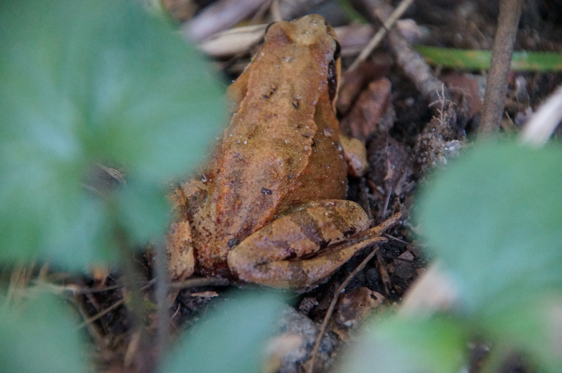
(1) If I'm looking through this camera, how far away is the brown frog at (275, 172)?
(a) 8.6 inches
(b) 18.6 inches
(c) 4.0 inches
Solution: (c)
